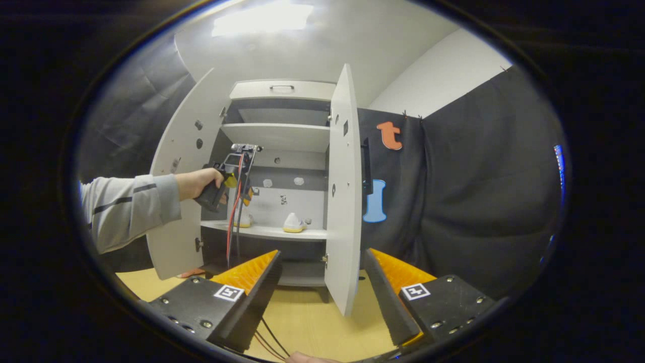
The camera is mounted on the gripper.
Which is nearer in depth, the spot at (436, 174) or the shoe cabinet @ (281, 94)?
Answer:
The shoe cabinet @ (281, 94).
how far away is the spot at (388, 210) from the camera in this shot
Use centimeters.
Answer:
103 cm.
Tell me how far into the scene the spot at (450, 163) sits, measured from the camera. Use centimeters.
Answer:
87 cm.
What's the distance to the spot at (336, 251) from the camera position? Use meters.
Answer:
0.37 m.
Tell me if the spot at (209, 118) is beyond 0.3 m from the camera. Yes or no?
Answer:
Yes.
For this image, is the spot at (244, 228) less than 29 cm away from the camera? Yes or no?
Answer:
No.
